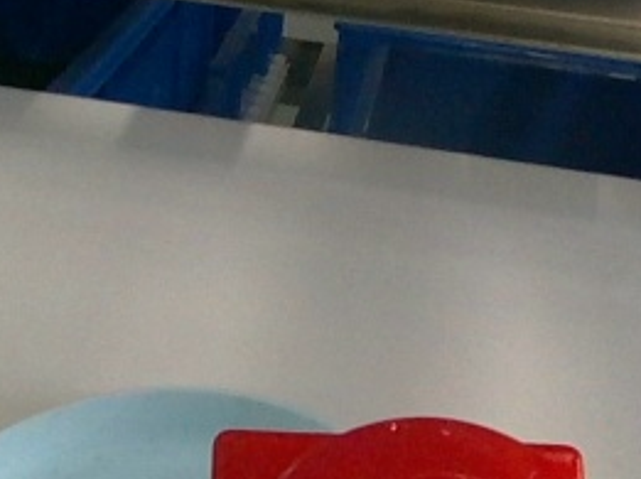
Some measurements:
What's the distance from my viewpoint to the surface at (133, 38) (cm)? 68.6 centimeters.
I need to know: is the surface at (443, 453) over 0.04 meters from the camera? Yes.
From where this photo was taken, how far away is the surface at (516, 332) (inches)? 14.9 inches.
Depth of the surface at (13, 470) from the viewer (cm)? 29.6 centimeters.
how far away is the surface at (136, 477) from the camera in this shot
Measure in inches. 12.1 inches.
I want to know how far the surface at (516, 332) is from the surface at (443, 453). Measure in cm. 31.5 centimeters.
